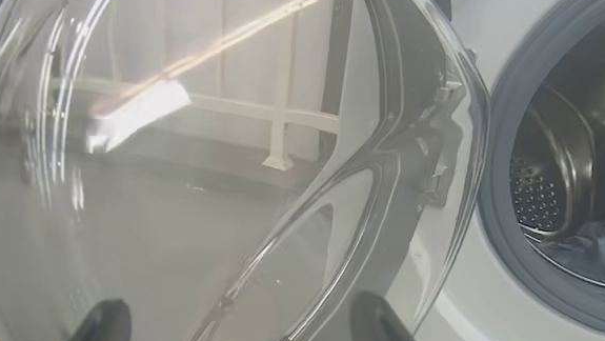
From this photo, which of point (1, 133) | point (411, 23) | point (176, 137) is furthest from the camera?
point (411, 23)

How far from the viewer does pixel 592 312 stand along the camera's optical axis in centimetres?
49.8

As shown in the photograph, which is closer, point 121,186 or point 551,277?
point 121,186

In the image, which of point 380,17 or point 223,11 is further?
point 380,17

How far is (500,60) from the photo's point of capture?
1.547 ft

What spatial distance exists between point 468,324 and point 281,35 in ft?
1.318

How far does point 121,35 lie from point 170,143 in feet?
0.151

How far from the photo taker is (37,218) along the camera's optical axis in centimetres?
19.0

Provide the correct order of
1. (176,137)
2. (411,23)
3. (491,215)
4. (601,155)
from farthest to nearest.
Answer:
(601,155), (491,215), (411,23), (176,137)

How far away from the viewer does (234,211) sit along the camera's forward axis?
0.250 metres

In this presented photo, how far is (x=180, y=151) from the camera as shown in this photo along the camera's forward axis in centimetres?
22.2

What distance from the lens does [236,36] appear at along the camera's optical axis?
0.236 meters

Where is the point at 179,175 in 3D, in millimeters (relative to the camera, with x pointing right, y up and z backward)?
(-54, -2, -224)

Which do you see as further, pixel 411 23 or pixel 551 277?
pixel 551 277

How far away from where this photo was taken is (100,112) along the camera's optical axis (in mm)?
196

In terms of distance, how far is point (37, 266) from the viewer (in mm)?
195

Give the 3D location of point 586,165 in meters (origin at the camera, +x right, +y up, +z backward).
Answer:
(0.416, 0.004, -0.797)

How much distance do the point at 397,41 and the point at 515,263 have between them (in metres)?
0.299

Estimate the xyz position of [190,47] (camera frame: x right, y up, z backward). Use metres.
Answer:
(-0.046, 0.050, -0.220)

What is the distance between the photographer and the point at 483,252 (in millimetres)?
517

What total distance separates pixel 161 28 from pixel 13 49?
0.056 meters

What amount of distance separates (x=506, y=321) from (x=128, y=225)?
1.457 ft

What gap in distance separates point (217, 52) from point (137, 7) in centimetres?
3.9
